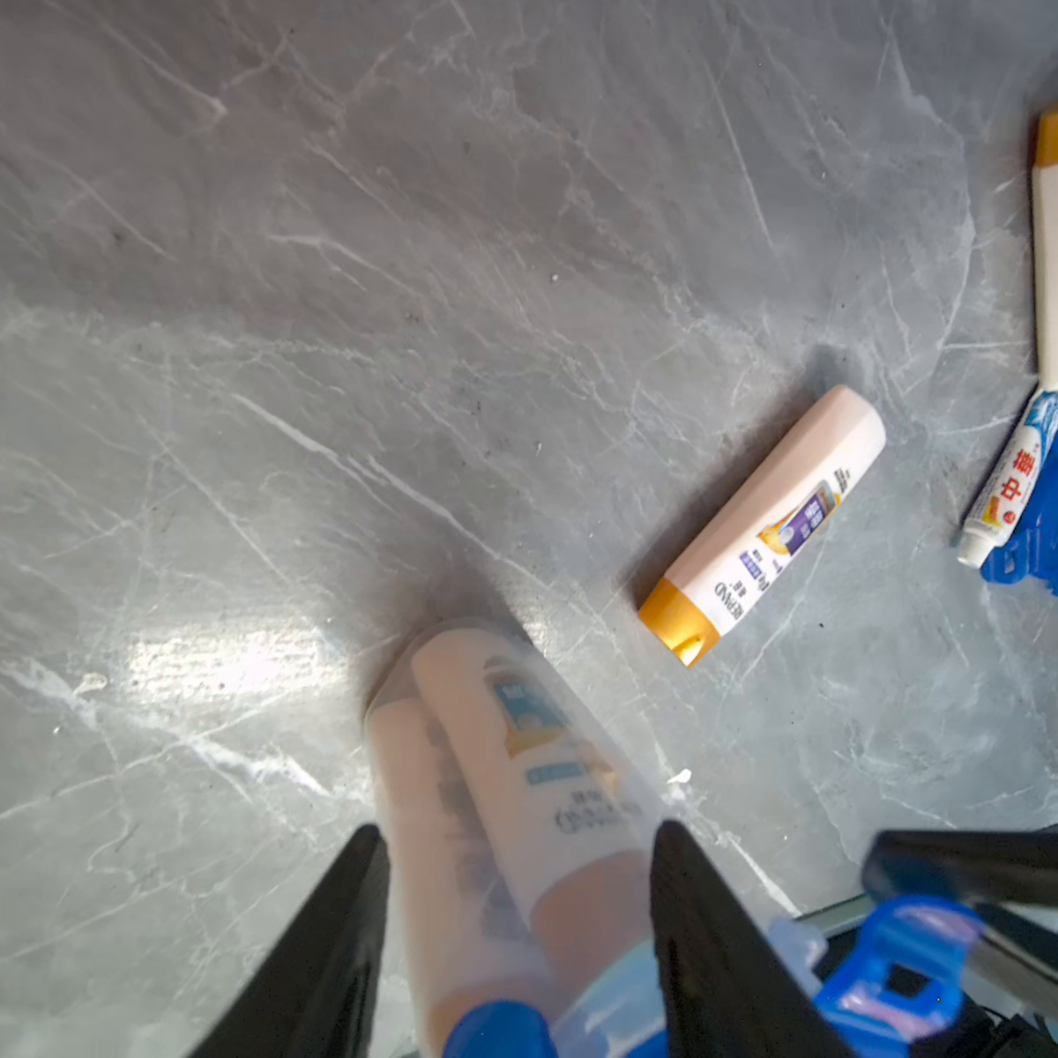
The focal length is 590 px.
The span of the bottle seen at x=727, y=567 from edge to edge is 33 millimetres.
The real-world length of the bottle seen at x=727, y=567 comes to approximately 118 millimetres.
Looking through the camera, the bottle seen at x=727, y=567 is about 228 millimetres away.
